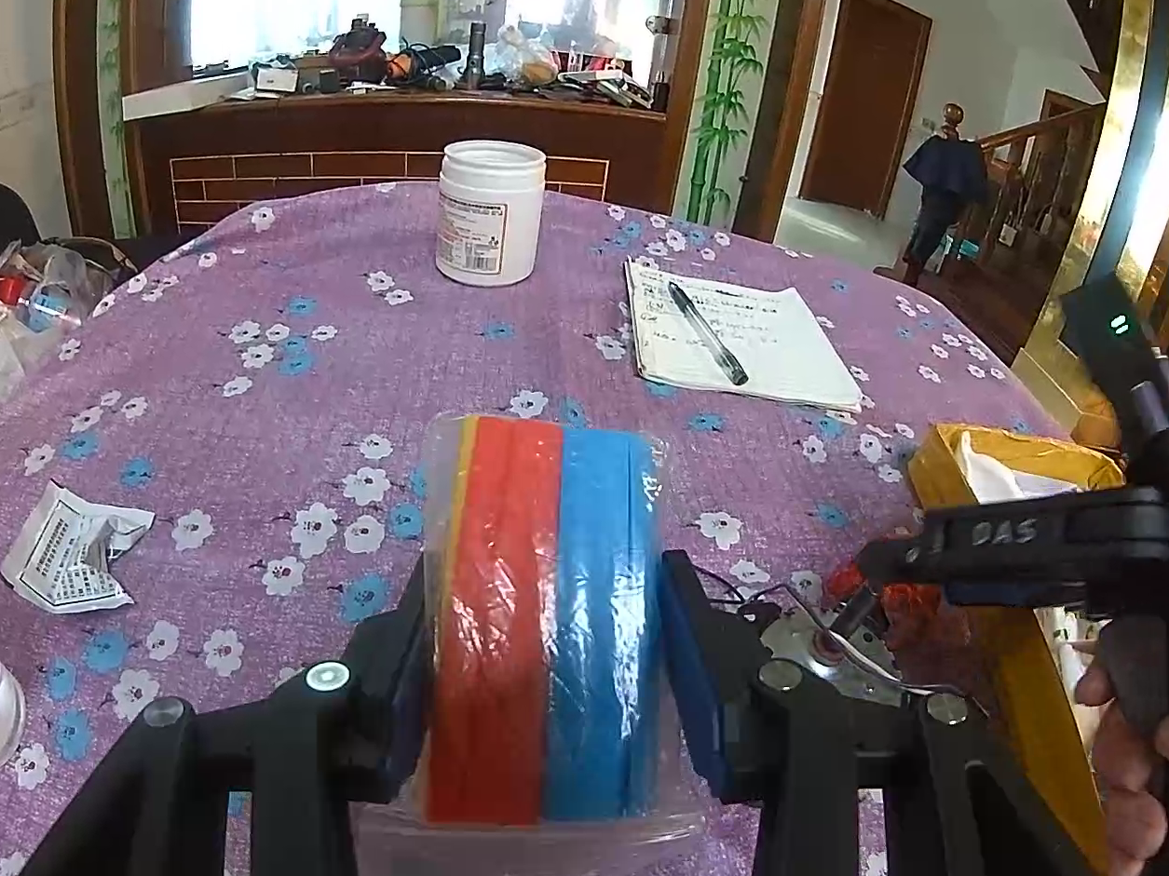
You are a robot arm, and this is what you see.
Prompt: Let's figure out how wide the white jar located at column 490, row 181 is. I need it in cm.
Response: 8.1

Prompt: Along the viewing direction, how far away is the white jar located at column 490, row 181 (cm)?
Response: 40.6

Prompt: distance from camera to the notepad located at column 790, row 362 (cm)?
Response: 41.0

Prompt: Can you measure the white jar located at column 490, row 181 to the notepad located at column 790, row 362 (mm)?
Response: 265

